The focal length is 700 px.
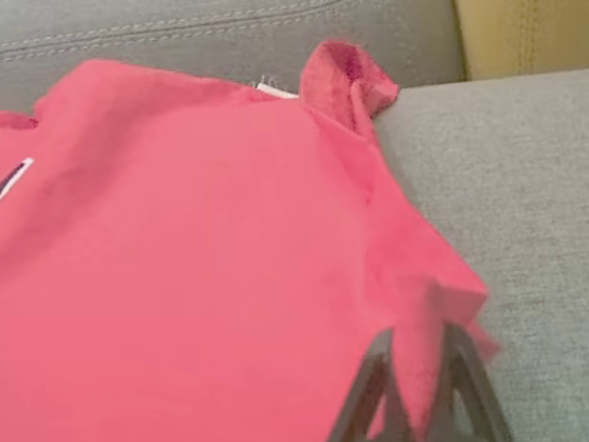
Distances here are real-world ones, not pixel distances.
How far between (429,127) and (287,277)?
0.109 meters

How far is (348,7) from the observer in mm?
453

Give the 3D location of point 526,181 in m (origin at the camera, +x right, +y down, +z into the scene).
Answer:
(0.080, -0.014, 0.237)

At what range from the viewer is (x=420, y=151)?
10.34 inches

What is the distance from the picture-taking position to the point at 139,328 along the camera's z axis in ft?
0.646

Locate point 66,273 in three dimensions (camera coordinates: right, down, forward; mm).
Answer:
(-66, 16, 221)

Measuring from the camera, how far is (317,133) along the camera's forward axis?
0.253 metres

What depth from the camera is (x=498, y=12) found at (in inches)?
16.43

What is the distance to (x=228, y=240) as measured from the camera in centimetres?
21.7

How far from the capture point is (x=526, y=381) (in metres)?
0.175

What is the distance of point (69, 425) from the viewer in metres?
0.176

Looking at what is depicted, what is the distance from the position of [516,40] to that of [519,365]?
287mm

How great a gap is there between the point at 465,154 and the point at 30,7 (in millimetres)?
332

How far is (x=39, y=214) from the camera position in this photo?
0.247m

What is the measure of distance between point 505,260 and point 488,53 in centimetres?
26.4

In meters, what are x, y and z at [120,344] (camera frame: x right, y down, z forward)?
(-0.045, 0.033, 0.193)
